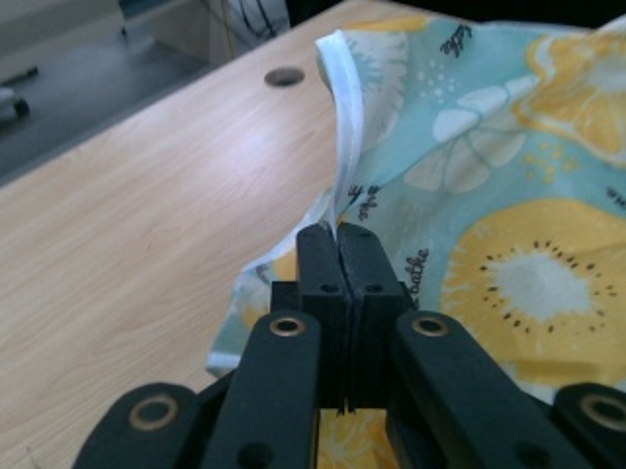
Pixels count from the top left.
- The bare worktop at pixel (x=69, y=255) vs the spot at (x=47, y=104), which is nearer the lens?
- the bare worktop at pixel (x=69, y=255)
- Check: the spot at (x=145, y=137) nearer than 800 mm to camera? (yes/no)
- yes
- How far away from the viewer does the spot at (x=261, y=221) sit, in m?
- approx. 0.354 m
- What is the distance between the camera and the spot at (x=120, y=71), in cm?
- approx. 172.7 cm
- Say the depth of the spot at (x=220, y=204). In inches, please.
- approx. 14.6 in
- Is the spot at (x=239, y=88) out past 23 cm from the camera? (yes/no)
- yes
